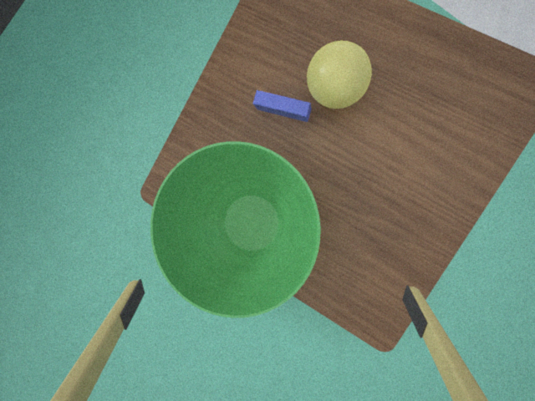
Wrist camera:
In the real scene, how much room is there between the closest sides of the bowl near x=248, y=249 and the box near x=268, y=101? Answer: 6.4 centimeters
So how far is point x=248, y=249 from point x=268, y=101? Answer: 17.6 centimeters
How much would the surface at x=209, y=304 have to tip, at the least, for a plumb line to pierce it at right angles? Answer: 84 deg
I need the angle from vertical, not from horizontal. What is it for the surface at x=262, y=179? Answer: 44 deg
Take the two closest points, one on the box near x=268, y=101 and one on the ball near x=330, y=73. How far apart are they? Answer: 0.6 centimeters
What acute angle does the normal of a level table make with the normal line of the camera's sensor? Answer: 10 deg
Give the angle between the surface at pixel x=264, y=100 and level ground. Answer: 1 deg
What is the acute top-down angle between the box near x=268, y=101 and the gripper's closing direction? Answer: 15 deg
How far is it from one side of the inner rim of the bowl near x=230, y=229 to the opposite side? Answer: 16.3 centimeters
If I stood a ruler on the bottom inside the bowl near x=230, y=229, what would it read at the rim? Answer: 8.4 centimeters
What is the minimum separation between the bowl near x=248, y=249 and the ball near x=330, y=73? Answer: 8.0 centimeters
